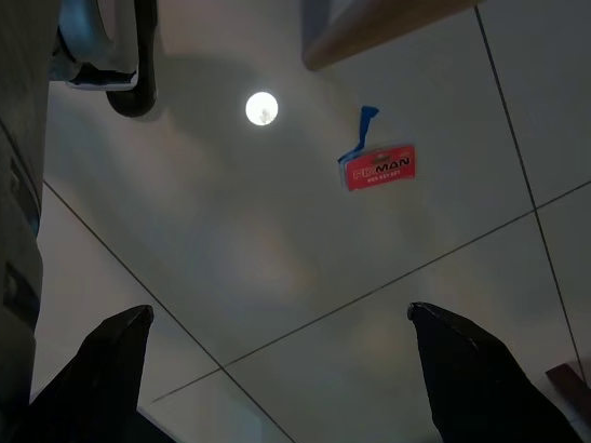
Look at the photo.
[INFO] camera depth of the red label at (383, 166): 23.3 inches
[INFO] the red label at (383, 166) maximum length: 3.6 inches
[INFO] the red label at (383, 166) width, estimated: 1.8 inches
